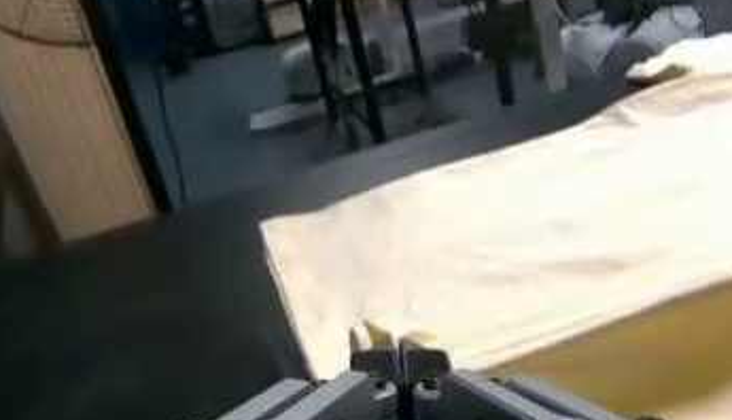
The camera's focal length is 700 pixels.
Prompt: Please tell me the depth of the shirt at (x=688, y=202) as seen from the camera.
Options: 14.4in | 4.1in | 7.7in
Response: 14.4in

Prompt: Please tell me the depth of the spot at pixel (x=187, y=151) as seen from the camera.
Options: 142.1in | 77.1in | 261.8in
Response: 142.1in

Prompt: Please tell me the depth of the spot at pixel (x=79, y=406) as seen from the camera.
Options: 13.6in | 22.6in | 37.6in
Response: 13.6in

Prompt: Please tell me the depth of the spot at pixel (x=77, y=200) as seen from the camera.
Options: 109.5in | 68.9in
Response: 68.9in

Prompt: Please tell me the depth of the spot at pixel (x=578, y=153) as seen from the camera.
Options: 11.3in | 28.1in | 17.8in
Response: 17.8in

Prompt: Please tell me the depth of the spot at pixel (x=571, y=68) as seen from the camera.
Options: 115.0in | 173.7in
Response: 115.0in

